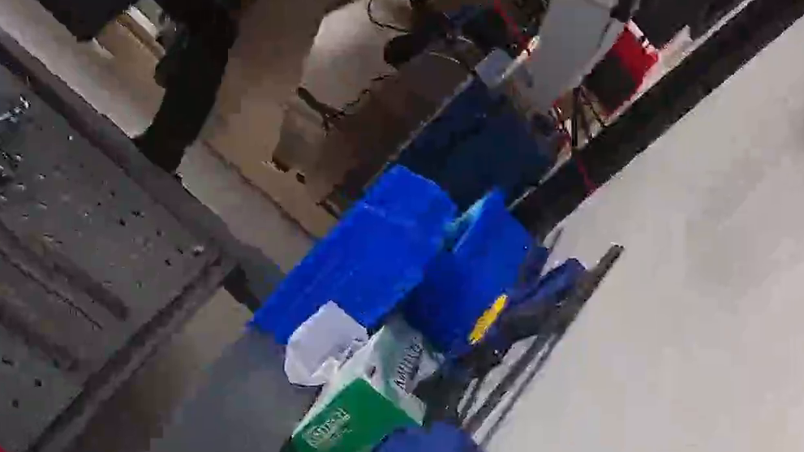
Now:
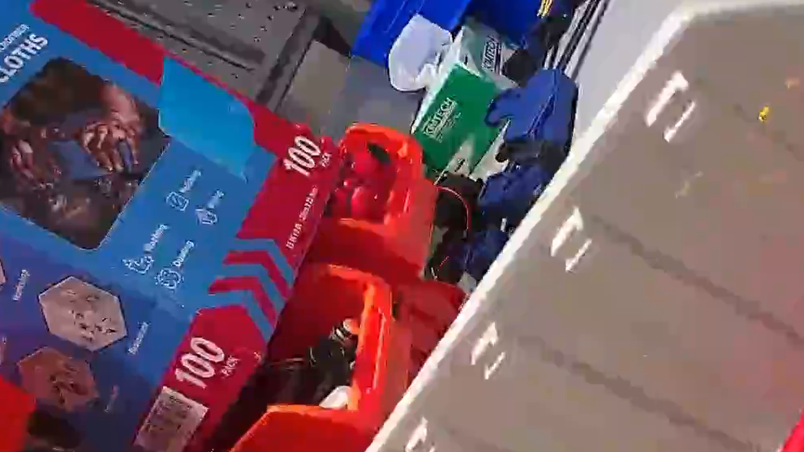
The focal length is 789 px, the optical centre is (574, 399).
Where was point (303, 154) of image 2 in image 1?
out of view
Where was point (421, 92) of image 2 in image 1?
[315, 390]
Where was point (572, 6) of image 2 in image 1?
[508, 341]
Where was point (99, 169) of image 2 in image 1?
out of view
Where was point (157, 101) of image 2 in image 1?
out of view
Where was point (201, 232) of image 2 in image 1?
out of view
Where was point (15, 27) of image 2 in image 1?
out of view
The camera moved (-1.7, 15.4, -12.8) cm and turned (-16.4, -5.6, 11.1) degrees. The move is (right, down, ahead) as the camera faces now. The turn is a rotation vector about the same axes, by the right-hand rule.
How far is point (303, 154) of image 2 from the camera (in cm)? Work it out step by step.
In image 1: out of view, so can't triangulate
Depth ≈ 46.3 cm
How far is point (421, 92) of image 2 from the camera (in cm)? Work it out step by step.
In image 1: (315, 390)
Lens distortion: small
With the camera's turn undone = (315, 390) rotated by (16.4, 5.6, -11.1) degrees = (371, 206)
Parallax in y = 206 - 92 = 114 px
Pixels from centre = 206 - 399 = -193 px
Depth = (focal length × move down - pixels from centre × move ahead) / parallax = (789 × 15.4 - (-193) × (-12.8)) / 114 = (12150.6 - 2470.4) / 114 = 9680.2 / 114 = 84.9 cm
